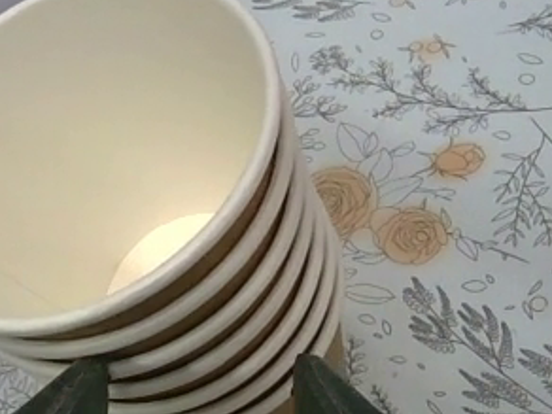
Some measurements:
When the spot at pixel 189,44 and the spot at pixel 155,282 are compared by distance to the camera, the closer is the spot at pixel 155,282.
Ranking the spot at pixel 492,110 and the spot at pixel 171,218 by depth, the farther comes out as the spot at pixel 492,110.
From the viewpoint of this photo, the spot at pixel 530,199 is 12 in away.
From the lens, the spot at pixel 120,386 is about 6 in away.
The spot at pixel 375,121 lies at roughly 14 in from the camera.
